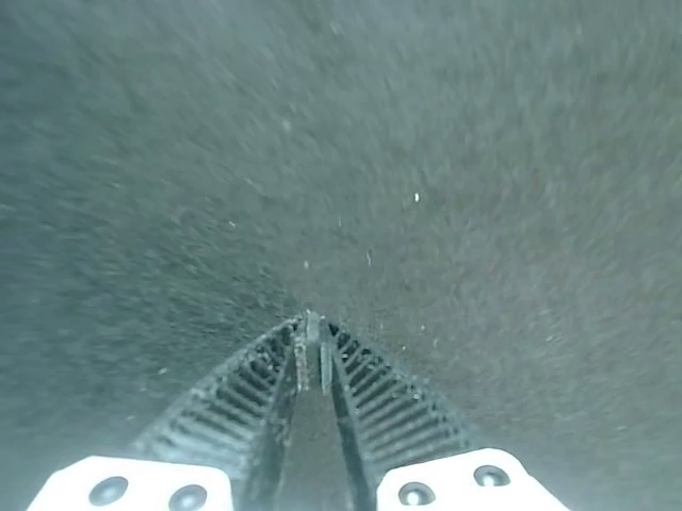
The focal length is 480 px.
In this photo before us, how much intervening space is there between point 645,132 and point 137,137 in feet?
0.455

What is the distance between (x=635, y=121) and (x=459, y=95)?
51mm

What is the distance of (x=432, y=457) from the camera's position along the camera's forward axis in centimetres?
8.5

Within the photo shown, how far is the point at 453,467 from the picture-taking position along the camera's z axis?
80 mm

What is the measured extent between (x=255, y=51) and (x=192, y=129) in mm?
26

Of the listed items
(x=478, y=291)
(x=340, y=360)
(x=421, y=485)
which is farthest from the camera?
(x=478, y=291)

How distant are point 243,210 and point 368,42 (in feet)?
0.182

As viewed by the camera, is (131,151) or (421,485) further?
(131,151)

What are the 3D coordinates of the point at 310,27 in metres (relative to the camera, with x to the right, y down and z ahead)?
(-0.011, -0.059, 0.125)

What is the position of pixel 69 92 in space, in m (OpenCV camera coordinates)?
(-0.072, -0.042, 0.123)

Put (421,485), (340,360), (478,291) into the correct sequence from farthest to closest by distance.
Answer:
(478,291) → (340,360) → (421,485)

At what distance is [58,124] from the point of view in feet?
0.405

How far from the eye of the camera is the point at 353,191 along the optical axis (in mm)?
131

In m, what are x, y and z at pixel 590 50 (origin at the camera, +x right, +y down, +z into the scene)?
(0.065, -0.056, 0.132)

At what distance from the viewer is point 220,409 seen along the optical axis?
93mm

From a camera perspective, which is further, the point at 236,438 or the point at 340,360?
the point at 340,360

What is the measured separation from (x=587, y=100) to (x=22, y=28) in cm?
14.9

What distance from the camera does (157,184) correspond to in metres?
0.128

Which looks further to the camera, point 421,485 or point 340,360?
point 340,360

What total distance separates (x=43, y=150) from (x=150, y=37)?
40mm

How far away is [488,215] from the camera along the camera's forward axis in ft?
0.443

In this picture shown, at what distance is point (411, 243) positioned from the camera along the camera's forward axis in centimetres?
13.4

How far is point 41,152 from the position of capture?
0.407 feet
